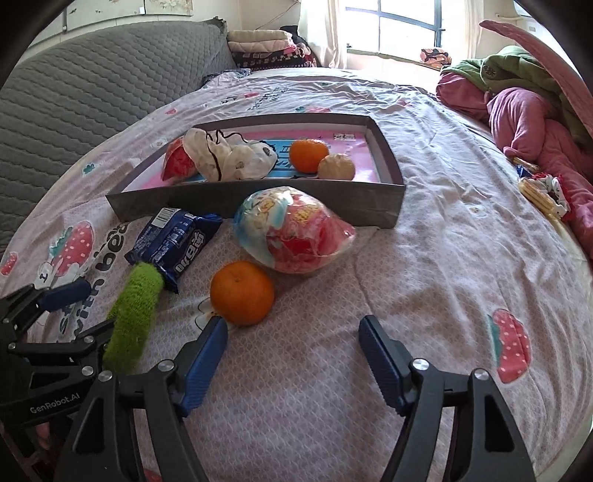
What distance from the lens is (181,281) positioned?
15.0 centimetres

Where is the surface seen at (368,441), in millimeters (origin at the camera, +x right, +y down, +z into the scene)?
(37, 89, 81)

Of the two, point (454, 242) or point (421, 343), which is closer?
point (421, 343)

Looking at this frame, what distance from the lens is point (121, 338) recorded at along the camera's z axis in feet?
0.29

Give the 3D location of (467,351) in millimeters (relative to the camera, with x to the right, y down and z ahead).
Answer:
(105, 56, 100)

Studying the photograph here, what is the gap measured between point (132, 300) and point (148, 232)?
0.08 metres

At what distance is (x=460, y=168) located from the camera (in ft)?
0.81

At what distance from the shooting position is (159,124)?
0.44 meters

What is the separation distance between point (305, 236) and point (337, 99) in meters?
0.53

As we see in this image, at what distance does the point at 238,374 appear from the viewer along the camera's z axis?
11.0 cm

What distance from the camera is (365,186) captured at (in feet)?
0.48

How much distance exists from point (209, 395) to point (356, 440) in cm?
8.0

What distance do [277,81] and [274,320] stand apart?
2.910 feet

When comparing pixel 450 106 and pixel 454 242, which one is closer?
pixel 454 242

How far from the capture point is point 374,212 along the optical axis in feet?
0.53

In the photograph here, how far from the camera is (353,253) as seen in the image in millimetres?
153

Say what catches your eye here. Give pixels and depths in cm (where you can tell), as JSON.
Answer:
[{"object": "colourful bagged ball", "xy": [296, 231], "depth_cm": 11.6}, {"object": "blue snack pack", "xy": [174, 243], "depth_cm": 14.2}, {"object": "green knitted ring", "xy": [135, 315]}, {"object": "grey shallow box", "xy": [222, 196], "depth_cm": 16.9}]

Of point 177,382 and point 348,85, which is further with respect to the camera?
point 348,85
